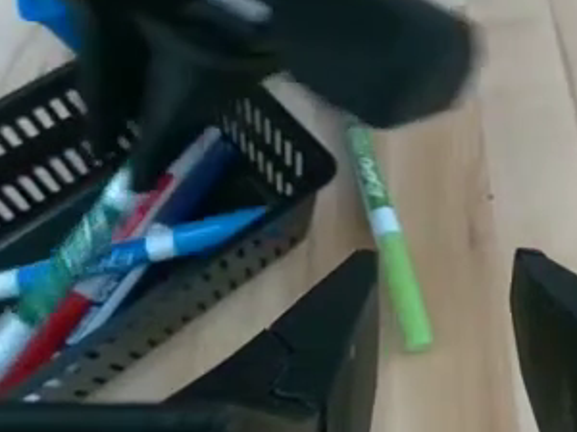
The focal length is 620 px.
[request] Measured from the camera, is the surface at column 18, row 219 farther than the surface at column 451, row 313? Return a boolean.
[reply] True
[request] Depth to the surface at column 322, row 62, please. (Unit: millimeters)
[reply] 146
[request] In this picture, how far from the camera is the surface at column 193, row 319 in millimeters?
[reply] 249
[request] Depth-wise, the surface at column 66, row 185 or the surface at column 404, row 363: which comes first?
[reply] surface at column 404, row 363
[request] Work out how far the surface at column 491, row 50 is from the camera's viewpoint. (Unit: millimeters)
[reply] 297
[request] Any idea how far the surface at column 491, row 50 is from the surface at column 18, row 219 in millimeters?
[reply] 229
